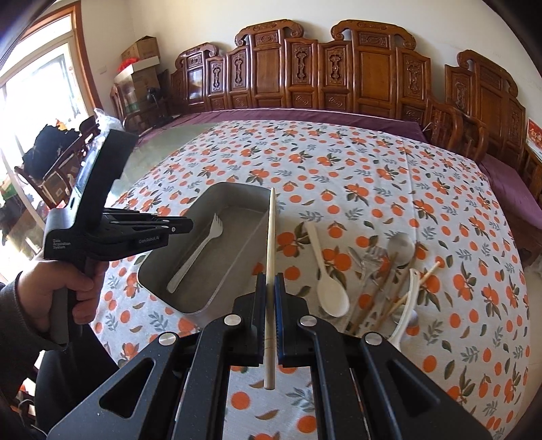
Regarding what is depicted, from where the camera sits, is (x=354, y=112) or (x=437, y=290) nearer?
(x=437, y=290)

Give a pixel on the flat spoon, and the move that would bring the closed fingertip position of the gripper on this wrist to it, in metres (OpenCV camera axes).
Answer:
(330, 292), offset (0.070, 0.039, 0.101)

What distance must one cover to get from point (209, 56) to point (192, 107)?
0.506 m

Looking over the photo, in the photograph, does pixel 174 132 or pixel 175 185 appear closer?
pixel 175 185

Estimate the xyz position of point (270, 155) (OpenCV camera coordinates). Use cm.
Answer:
(0.1, -17.9, 49.3)

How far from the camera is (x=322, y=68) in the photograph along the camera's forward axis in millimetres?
970

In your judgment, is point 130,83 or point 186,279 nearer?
point 186,279

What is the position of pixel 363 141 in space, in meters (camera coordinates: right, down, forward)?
(0.263, -0.245, 0.508)

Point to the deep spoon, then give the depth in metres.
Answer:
[410, 302], 0.185 metres

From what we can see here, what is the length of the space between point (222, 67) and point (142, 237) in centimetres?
168.3

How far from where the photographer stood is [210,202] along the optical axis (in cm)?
33.5

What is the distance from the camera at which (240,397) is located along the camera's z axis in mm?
162

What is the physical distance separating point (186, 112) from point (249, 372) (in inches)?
79.77

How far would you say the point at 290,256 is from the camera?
0.282 meters

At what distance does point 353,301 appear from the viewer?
223 mm

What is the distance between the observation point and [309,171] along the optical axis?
16.56 inches

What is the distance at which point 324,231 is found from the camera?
305 millimetres

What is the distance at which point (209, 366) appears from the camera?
0.054 m

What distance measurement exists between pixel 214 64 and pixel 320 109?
37.58 inches
